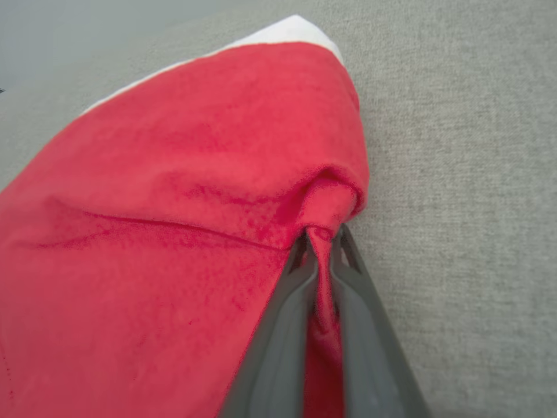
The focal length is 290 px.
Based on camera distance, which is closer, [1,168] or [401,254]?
[401,254]

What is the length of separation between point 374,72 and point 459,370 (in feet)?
0.430

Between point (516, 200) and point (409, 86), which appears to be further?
point (409, 86)

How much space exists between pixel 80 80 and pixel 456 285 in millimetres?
337

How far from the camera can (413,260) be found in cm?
9.6

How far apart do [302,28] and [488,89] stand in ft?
0.271

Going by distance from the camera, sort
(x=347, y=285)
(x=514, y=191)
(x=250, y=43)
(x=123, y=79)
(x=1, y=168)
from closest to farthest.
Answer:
1. (x=347, y=285)
2. (x=514, y=191)
3. (x=250, y=43)
4. (x=123, y=79)
5. (x=1, y=168)

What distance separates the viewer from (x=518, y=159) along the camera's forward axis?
0.311 feet

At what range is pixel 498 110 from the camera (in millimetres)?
105

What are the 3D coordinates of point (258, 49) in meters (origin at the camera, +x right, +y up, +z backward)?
(-0.007, 0.061, -0.112)

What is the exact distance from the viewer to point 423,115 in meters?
0.118

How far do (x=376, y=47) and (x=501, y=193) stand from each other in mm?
101

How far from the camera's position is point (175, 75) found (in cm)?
12.1

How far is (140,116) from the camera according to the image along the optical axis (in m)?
0.120

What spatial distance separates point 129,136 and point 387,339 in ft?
0.385

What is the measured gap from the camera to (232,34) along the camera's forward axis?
0.694ft

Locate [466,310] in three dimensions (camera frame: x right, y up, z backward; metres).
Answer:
(0.060, -0.032, -0.084)

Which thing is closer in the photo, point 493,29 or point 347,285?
point 347,285

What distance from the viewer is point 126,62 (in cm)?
25.8

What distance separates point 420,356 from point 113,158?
0.441ft

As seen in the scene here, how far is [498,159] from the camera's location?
0.098m

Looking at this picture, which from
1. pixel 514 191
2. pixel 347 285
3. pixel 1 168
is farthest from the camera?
pixel 1 168

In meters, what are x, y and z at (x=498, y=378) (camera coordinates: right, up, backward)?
(0.063, -0.049, -0.075)
